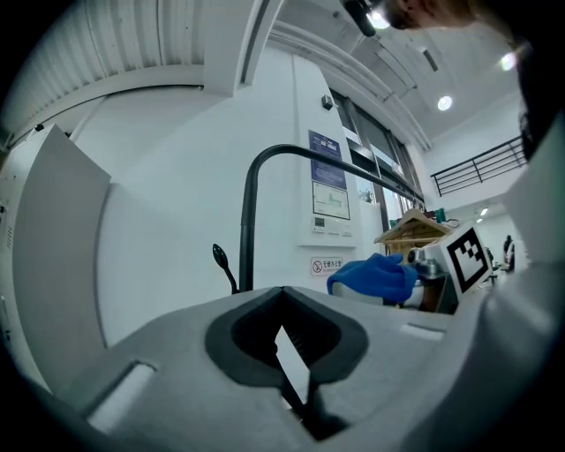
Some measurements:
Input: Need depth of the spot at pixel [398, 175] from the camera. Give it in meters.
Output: It's roughly 1.865 m from the lens.
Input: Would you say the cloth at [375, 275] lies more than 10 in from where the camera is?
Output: no
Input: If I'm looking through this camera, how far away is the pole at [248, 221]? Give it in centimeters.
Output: Roughly 22.1 cm.
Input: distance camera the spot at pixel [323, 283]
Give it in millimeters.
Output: About 720 mm from the camera.
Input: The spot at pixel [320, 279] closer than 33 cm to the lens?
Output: no
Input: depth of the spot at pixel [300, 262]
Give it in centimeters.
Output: Maybe 69.2 cm.
